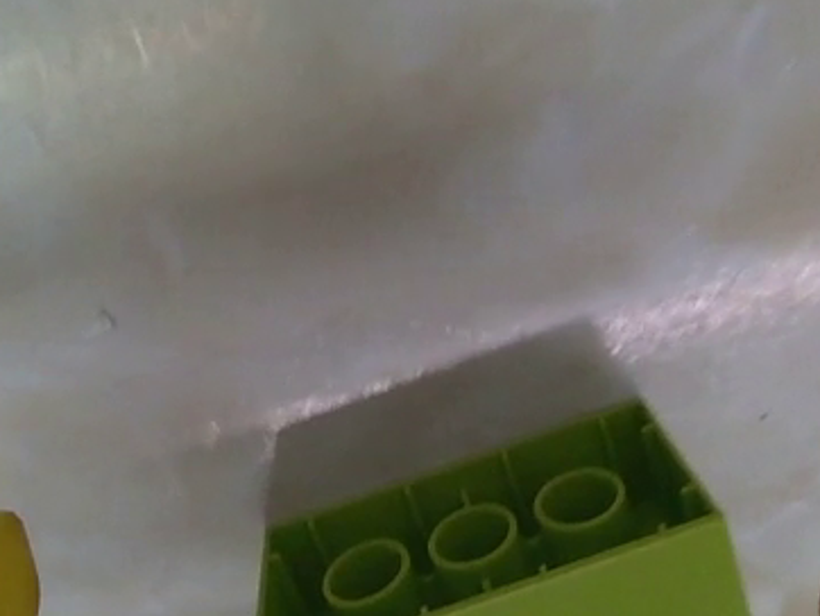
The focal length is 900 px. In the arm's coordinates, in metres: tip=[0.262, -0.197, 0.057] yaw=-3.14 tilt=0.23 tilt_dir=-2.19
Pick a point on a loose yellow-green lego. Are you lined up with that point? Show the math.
Loose yellow-green lego: pixel (494, 583)
Where the gripper would land: (390, 386)
Offset right in the picture ≈ 0.011 m
Offset up in the picture ≈ -0.017 m
Picture right, in the arm's axes = (cos(yaw), sin(yaw)) = (cos(-3.14), sin(-3.14)) = (-1.000, -0.002)
Picture up, in the arm's axes = (-sin(yaw), cos(yaw)) = (0.002, -1.000)
Move = offset right × picture right + offset up × picture up = 0.011 × (-1.000, -0.002) + (-0.017) × (0.002, -1.000) = (-0.011, 0.017) m
Target = tip + move = (0.262, -0.197) + (-0.011, 0.017) = (0.251, -0.180) m
Length of the move = √((-0.011)² + 0.017²) = 0.02025 m
Lined up (within 0.02 m)? 0.02025 ≥ 0.02, so no
